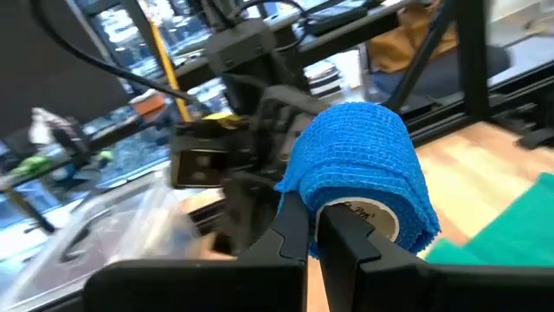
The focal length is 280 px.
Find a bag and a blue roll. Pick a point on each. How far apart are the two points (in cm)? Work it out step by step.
Bag: pixel (393, 47), depth ≈ 148.9 cm
Blue roll: pixel (352, 161), depth ≈ 9.5 cm
Gap across the image ≈ 83.5 cm
Depth gap = 148.9 - 9.5 = 139.4 cm
Total distance = sqrt(gap across the image^2 + depth gap^2) = sqrt(83.5^2 + 139.4^2) = 162.5 cm
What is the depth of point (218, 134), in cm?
24.0
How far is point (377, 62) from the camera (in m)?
1.570
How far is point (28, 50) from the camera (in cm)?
271.2
